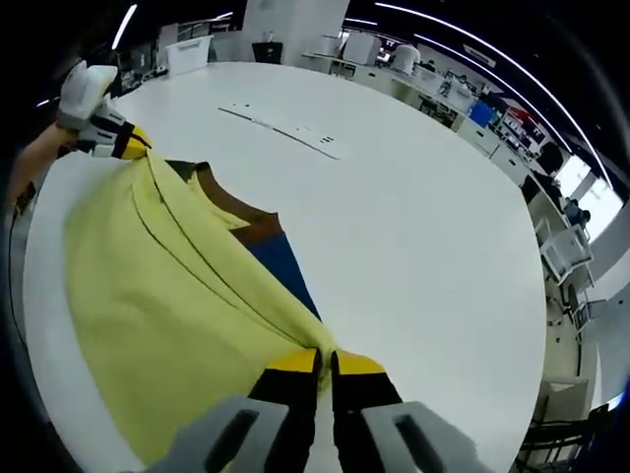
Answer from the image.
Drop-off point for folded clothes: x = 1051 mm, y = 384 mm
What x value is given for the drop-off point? 1051 mm
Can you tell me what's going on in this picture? Two grippers, one of them held by a person's hand at the left, are holding a yellow-green garment over a white table in a large room with desks and people in the background.
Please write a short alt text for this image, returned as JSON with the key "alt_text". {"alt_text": "Grippers with yellow tips handling a yellow-green garment on a white table in a busy workspace"}
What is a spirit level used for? A spirit level is used to check whether a surface is perfectly horizontal or vertical.
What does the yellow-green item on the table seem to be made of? Soft fabric
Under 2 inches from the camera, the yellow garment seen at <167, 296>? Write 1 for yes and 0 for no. 0
